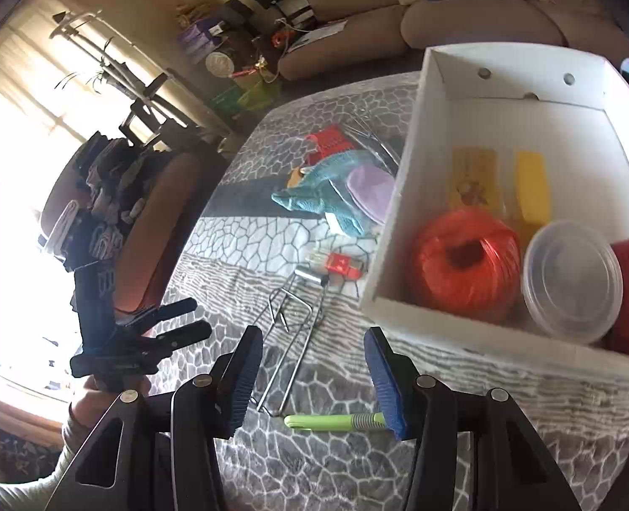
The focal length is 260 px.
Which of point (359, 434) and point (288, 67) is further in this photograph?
point (288, 67)

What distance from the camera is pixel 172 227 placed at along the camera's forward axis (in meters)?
0.906

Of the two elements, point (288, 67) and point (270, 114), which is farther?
point (288, 67)

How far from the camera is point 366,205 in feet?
0.843

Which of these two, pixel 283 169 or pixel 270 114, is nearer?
pixel 283 169

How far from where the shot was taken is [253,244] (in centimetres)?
41.1

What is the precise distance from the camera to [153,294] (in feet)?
2.842

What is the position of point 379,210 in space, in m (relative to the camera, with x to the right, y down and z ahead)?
(0.066, -0.045, 0.255)

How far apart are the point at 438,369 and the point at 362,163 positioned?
9.01 inches

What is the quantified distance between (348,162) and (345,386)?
26.2 cm

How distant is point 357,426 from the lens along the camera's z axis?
20.7cm

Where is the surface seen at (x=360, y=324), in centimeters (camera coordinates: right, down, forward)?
(4.8, 7.2, 25.9)

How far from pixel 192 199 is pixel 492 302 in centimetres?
105.1

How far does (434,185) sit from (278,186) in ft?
0.972

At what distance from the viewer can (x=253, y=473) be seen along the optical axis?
228 mm

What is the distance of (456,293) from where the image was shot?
0.480 ft

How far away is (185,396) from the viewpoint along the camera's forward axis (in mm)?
67

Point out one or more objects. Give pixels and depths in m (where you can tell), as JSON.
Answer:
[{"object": "clear lidded tub", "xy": [572, 278]}, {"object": "white box", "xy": [406, 202], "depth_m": 0.189}, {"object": "orange twine ball", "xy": [466, 257], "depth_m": 0.151}]
